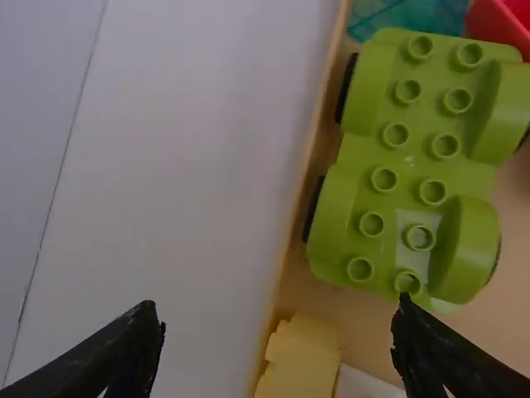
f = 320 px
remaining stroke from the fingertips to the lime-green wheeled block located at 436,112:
5 cm.
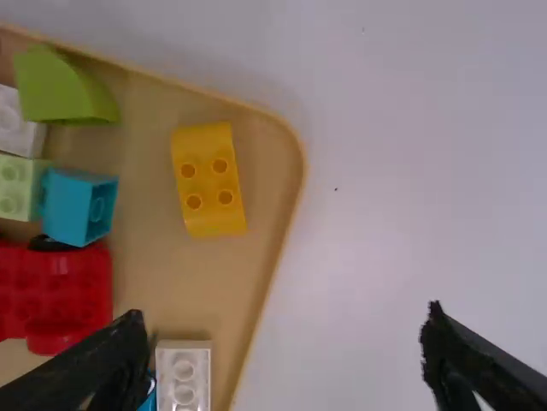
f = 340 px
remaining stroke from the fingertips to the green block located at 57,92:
9 cm.
